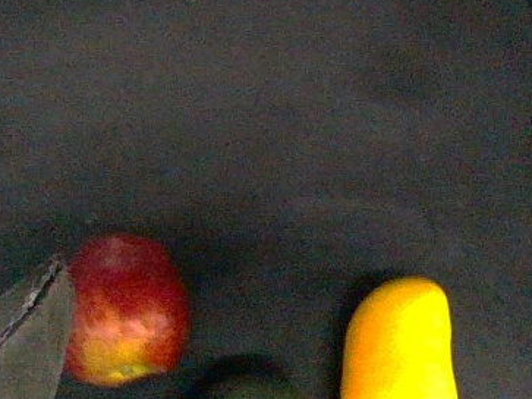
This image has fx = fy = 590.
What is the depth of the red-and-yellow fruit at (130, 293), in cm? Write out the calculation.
Physical size ≈ 8.1 cm
Opposite edges: (126, 381), (133, 235)
Size in pixels = √((133 - 126)² + (381 - 235)²) = 146 px
Depth = focal length × physical size / size in pixels = 590 × 8.1 / 146 = 32.7 cm
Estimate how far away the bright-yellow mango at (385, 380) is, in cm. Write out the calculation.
Physical size ≈ 6.2 cm
Opposite edges: (340, 380), (455, 380)
Size in pixels = 455 - 340 = 115 px
Depth = focal length × physical size / size in pixels = 590 × 6.2 / 115 = 31.8 cm
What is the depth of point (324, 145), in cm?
44.7
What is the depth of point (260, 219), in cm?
41.4
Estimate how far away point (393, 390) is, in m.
0.307
